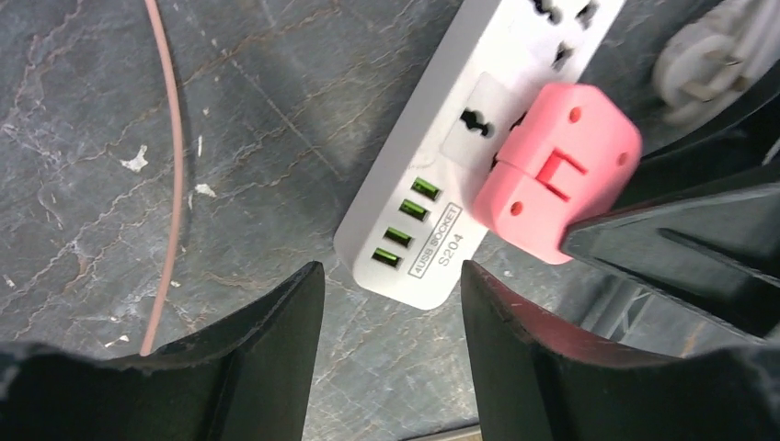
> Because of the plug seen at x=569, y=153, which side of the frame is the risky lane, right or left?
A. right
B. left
A. right
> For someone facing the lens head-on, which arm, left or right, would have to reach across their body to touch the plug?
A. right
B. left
A. right
